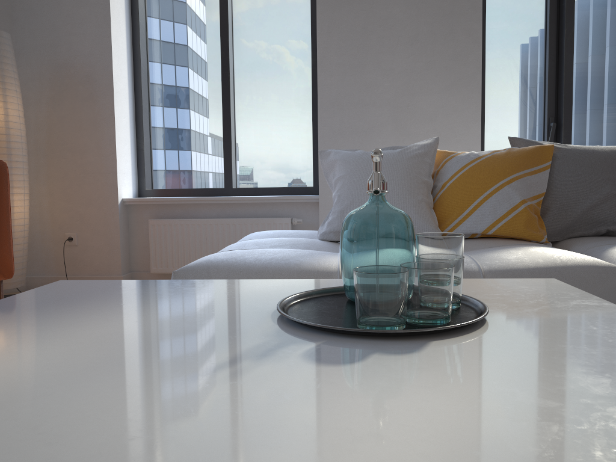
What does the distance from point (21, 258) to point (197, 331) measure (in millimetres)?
2777

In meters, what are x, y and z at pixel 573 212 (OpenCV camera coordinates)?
(1.05, -0.07, 2.11)

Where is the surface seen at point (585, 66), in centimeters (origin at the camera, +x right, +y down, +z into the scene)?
(189, -112, 364)

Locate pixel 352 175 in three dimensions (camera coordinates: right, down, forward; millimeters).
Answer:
(185, -231, 2235)

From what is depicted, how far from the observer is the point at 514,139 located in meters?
2.37

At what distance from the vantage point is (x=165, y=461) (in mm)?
391

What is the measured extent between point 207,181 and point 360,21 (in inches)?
60.2

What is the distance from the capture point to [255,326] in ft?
2.54

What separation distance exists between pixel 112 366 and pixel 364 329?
1.01ft

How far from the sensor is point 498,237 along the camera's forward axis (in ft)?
6.84

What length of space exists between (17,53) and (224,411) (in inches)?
145

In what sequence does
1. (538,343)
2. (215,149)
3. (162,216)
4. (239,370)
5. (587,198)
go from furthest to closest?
(215,149), (162,216), (587,198), (538,343), (239,370)

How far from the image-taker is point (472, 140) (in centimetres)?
328

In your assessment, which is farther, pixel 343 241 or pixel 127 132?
pixel 127 132

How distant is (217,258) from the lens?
1.67m

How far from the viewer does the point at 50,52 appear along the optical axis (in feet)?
11.2

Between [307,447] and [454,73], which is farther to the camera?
[454,73]

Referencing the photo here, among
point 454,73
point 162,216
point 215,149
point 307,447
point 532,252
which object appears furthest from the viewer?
point 215,149

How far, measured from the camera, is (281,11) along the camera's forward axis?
148 inches

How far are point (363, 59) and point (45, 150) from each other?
2121 mm

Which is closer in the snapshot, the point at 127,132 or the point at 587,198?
the point at 587,198

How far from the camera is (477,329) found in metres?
0.74

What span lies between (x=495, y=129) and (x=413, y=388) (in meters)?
3.52
